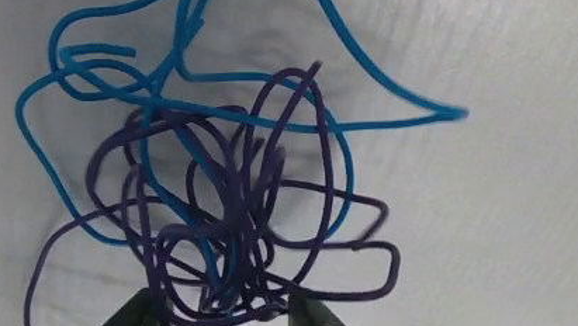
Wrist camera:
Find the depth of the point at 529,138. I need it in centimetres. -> 16.5
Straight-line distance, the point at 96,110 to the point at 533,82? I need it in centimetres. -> 10.8
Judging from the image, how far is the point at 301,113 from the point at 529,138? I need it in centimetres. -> 6.0
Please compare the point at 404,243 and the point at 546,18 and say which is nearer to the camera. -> point at 546,18
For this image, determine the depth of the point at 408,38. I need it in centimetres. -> 15.0
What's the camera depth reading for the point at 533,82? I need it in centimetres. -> 15.8
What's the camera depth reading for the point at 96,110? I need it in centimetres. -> 15.0
